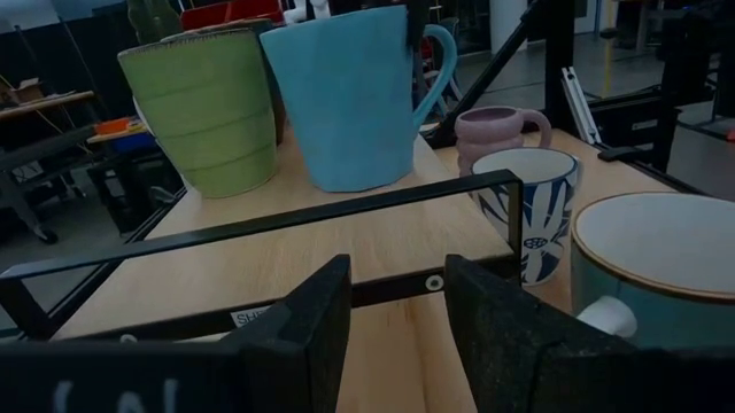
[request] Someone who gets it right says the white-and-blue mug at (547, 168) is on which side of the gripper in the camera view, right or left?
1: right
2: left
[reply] 1: right
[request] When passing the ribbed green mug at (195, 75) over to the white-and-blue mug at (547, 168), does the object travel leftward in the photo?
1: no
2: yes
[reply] 1: no
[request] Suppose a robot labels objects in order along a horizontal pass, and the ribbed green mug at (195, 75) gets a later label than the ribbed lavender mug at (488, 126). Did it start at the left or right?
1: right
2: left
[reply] 1: right
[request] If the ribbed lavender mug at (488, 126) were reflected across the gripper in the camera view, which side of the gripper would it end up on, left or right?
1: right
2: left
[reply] 2: left
